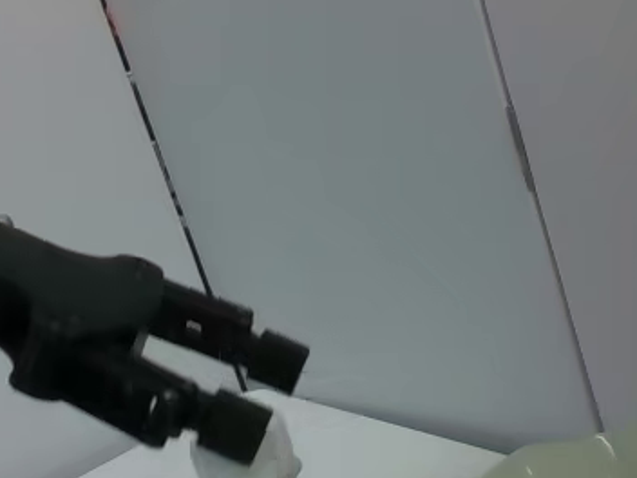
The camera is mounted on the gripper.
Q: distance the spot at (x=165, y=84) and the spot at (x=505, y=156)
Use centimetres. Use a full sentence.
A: From the spot at (x=165, y=84) to the spot at (x=505, y=156) it is 35.9 centimeters.
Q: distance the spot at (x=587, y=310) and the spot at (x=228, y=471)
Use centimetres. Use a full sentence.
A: From the spot at (x=587, y=310) to the spot at (x=228, y=471) it is 31.1 centimeters.
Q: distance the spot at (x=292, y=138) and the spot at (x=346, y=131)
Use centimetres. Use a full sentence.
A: From the spot at (x=292, y=138) to the spot at (x=346, y=131) it is 6.3 centimeters.
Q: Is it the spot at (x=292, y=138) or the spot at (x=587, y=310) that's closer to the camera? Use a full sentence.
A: Between the spot at (x=292, y=138) and the spot at (x=587, y=310), the one that comes first in depth is the spot at (x=587, y=310).
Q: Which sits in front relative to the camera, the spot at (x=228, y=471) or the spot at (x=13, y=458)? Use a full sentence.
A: Looking at the spot at (x=228, y=471) and the spot at (x=13, y=458), what sits nearer the lens is the spot at (x=228, y=471).
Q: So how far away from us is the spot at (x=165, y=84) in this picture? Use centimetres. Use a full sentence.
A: The camera sees the spot at (x=165, y=84) at a depth of 86.5 centimeters.
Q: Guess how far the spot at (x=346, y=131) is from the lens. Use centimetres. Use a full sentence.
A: From where the picture was taken, the spot at (x=346, y=131) is about 69.8 centimeters away.
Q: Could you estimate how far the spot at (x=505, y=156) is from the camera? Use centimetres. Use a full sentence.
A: From the viewpoint of this photo, the spot at (x=505, y=156) is 59.3 centimeters away.
